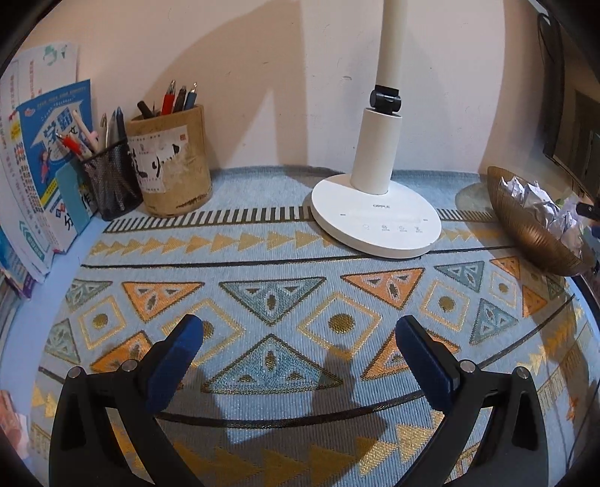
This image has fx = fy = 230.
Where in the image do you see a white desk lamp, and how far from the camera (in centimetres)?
(x=375, y=210), 23.7 centimeters
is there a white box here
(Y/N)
N
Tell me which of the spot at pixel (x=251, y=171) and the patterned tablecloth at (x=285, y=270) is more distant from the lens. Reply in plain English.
The spot at pixel (x=251, y=171), it's more distant.
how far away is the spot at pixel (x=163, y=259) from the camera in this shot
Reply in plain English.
Approximately 19.3 centimeters.
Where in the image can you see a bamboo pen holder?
(x=173, y=165)
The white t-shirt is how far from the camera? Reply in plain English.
This image doesn't seem to have a white t-shirt in it.
